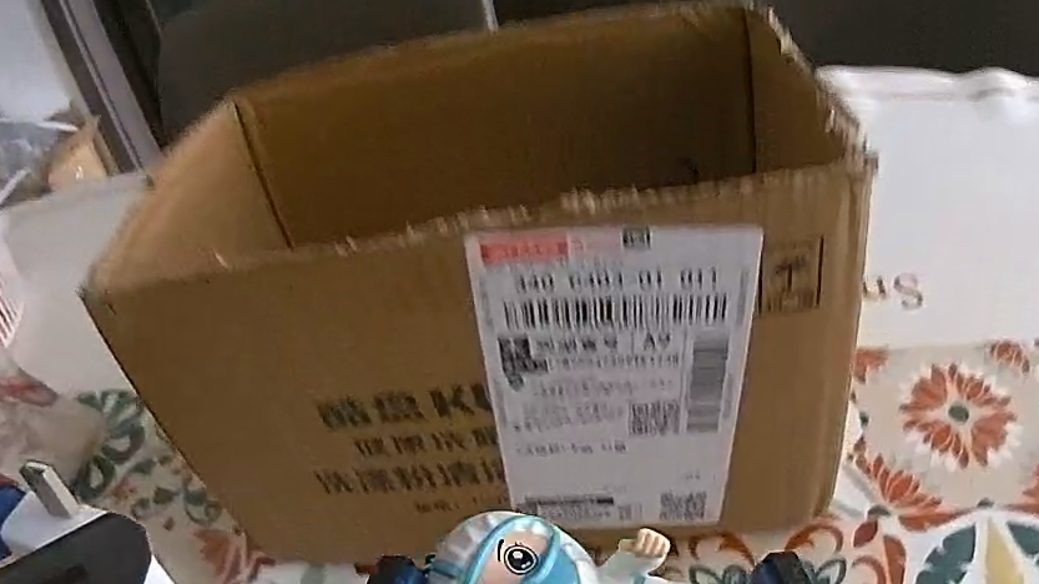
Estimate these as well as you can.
### To tow the box at 301,285 closer to the centre of the photo, which side of it should the rope be tied to, left or right?
right

### If you swept your gaze across the photo from one side edge to the other, which edge, left or right, should you start from to reach the box at 301,285 as early as possible?
left

